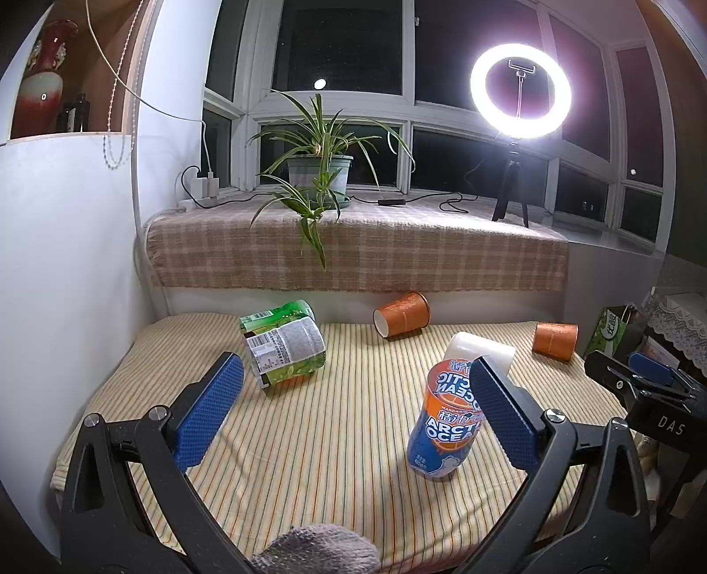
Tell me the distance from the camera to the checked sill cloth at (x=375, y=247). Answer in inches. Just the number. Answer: 18.5
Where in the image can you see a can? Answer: (x=446, y=420)
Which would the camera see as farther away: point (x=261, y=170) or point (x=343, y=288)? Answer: point (x=261, y=170)
